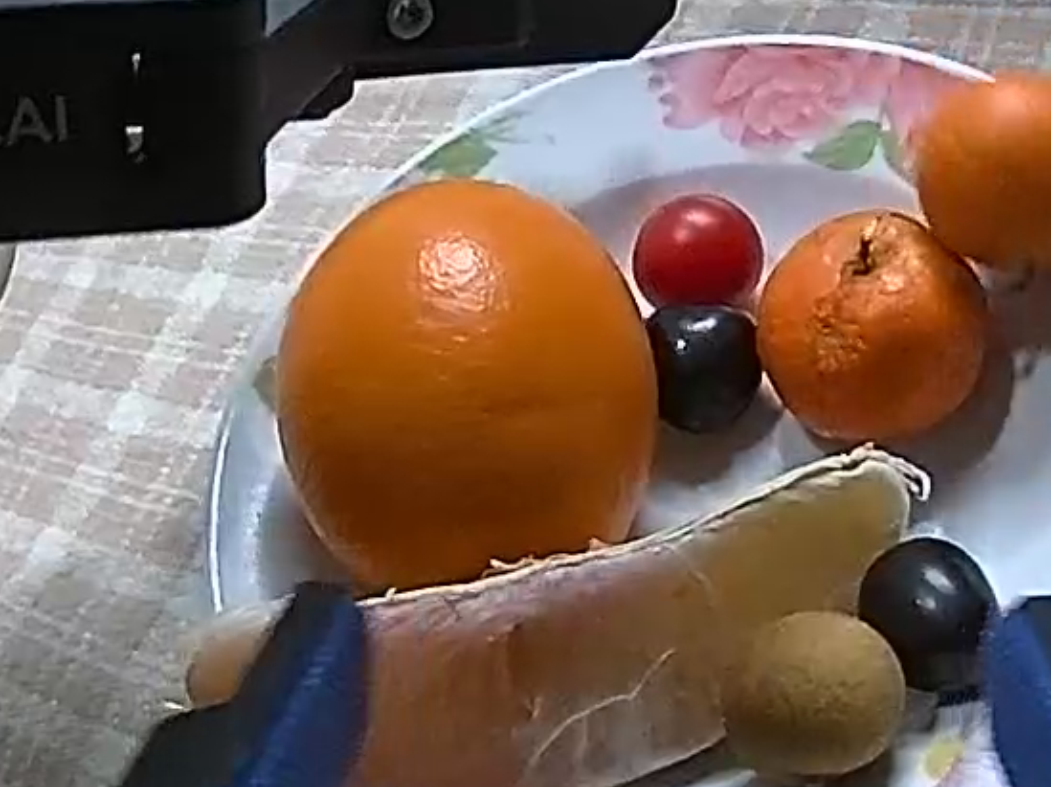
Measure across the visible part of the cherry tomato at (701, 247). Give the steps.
Physical size ≈ 2.5 cm
Edges: (632, 247), (762, 247)
Size in pixels = 762 - 632 = 130 px
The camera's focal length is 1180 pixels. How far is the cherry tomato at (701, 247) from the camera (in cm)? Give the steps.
Depth = focal length × physical size / size in pixels = 1180 × 2.5 / 130 = 22.7 cm
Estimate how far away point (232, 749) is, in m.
0.09
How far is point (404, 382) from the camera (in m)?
0.17
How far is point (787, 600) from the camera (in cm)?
17.2
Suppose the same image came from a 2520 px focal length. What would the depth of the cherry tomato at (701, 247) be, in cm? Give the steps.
Depth = focal length × physical size / size in pixels = 2520 × 2.5 / 130 = 48.5 cm
